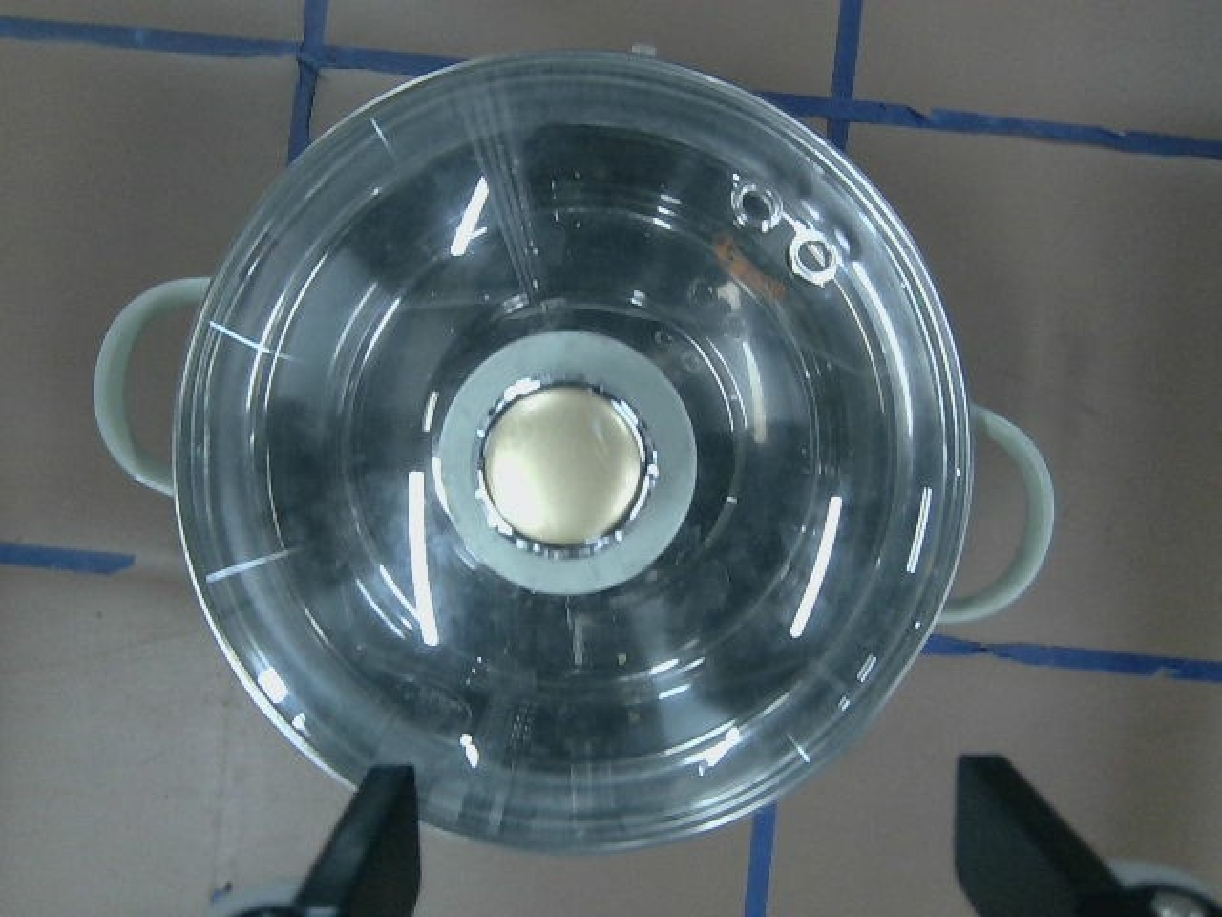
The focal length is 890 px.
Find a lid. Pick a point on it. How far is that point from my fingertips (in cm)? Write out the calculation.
Where the fingertips would meet: pixel (680, 778), depth ~ 16.0 cm
Lid: pixel (575, 447), depth ~ 21.2 cm
Forward = object depth - fingertip depth = 21.2 - 16.0 = 5.2 cm
Right of the fingertips ~ -2.1 cm
Down from the fingertips ~ -6.0 cm
Total distance = sqrt(forward**2 + right**2 + down**2) = sqrt(5.2**2 + (-2.1)**2 + (-6.0)**2) = 8.2 cm
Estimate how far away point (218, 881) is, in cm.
40.7
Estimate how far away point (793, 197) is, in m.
0.279
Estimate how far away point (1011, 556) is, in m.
0.405
